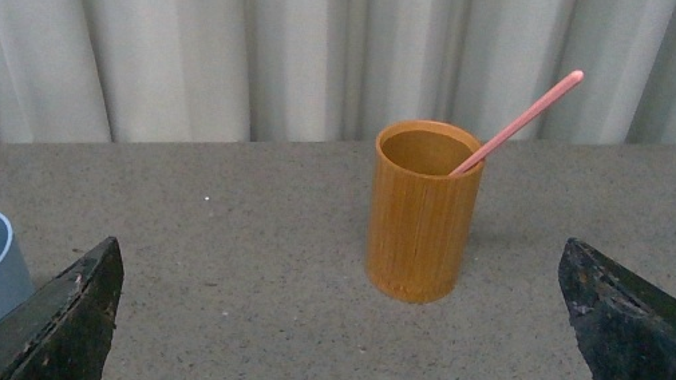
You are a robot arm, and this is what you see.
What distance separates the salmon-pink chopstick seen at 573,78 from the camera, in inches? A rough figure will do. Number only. 13
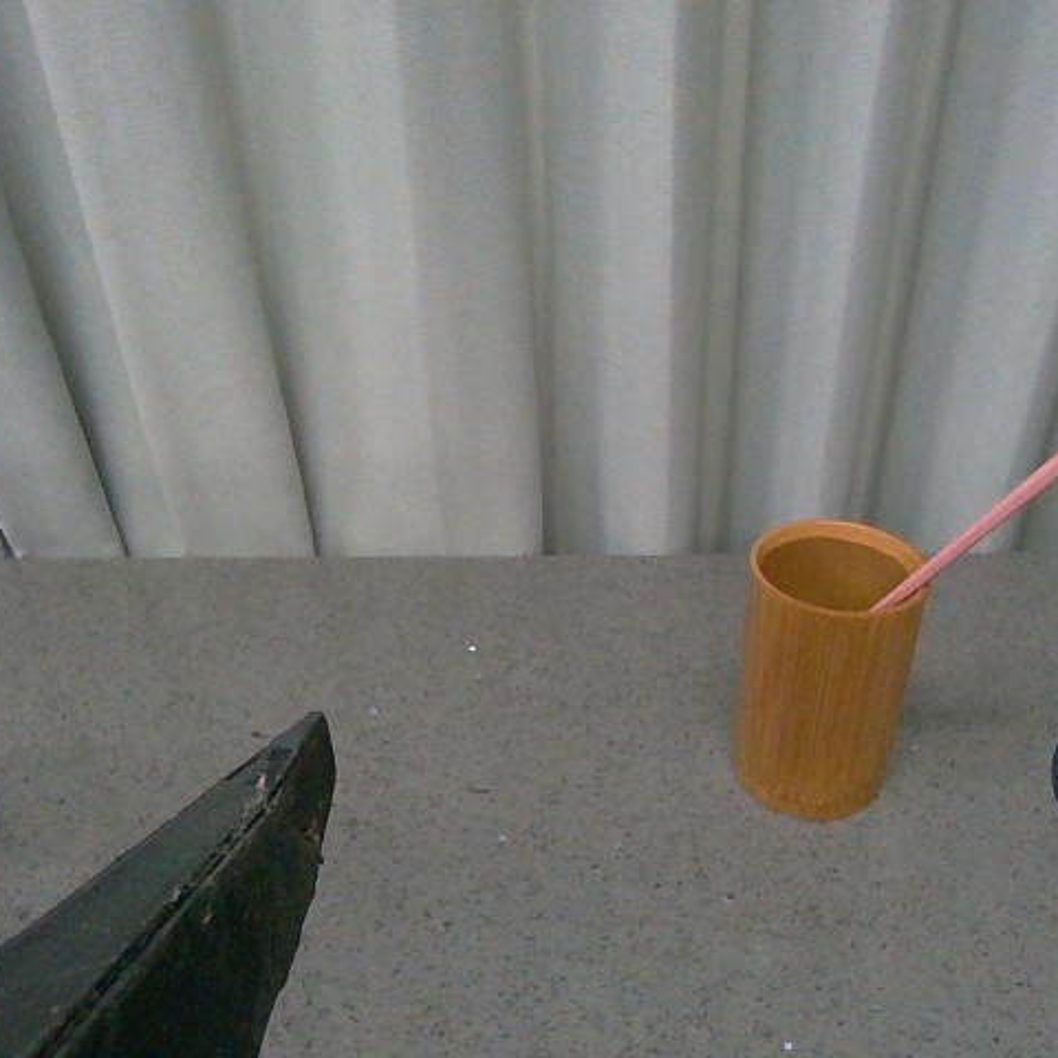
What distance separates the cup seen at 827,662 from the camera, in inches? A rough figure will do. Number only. 15
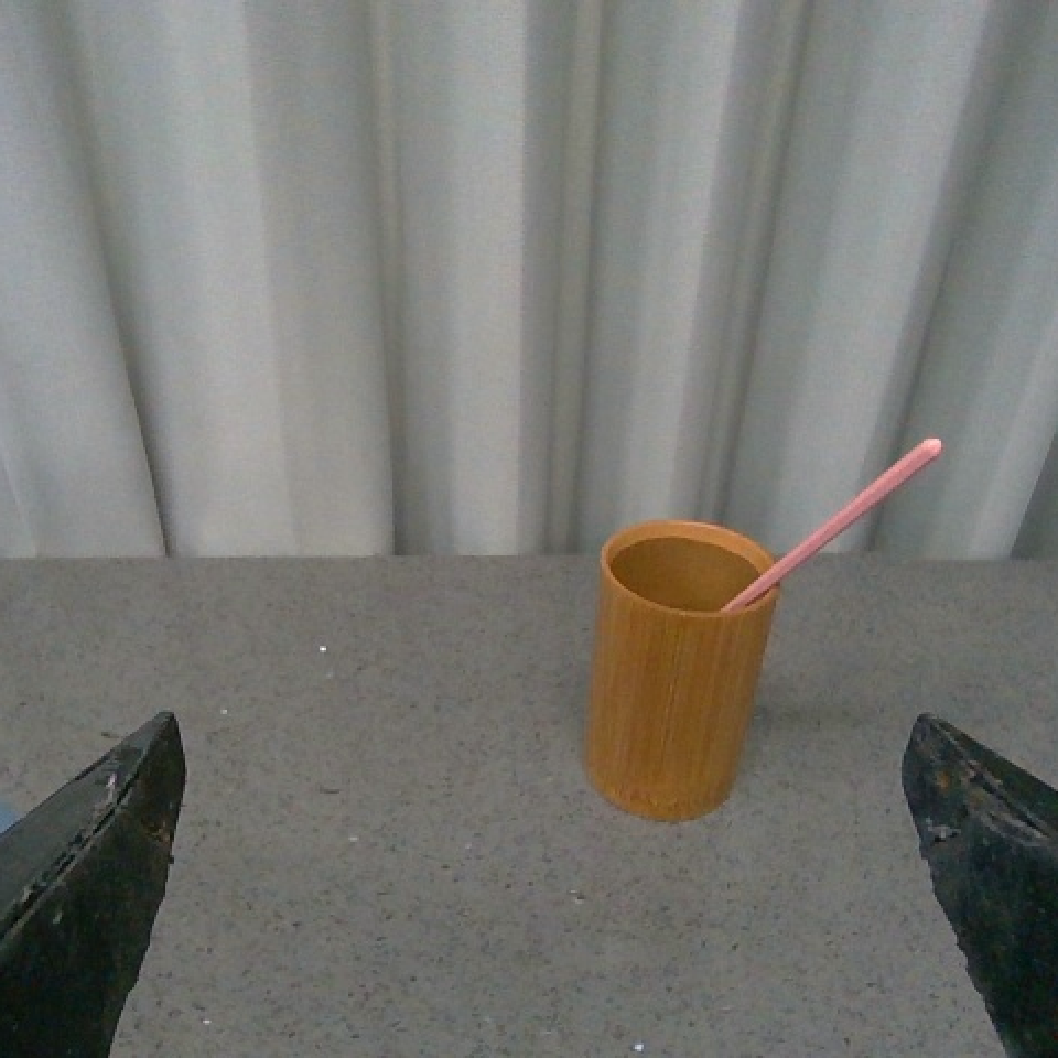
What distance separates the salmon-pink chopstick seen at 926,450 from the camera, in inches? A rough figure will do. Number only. 13
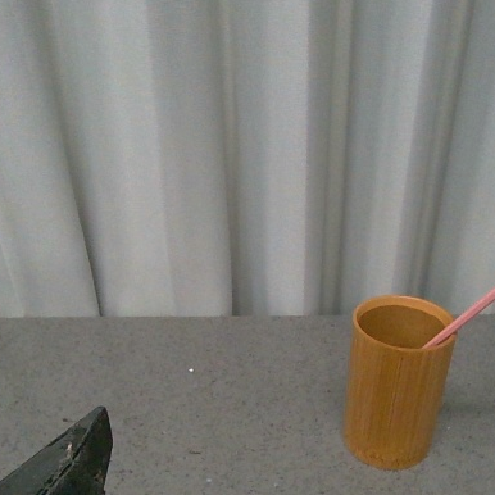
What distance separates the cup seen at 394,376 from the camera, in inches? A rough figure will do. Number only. 15
